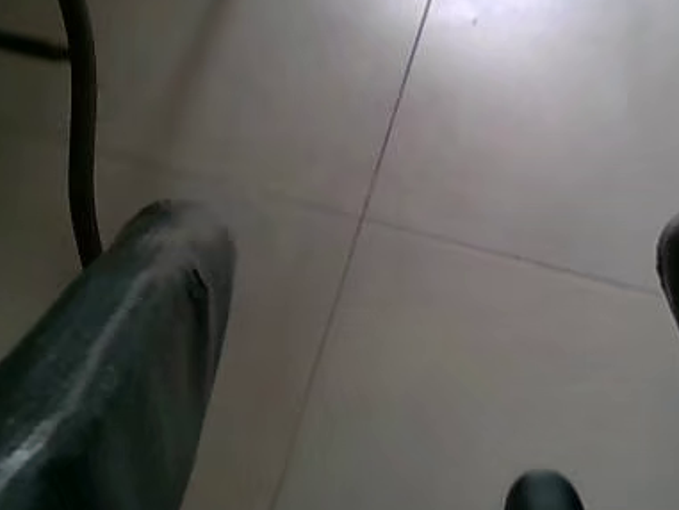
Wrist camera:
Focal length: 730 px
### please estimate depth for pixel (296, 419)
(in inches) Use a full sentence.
From the look of it, pixel (296, 419) is 27.1 in from the camera.

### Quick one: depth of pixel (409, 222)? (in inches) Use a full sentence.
In camera coordinates, pixel (409, 222) has a depth of 27.9 in.

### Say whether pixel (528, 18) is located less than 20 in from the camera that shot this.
No

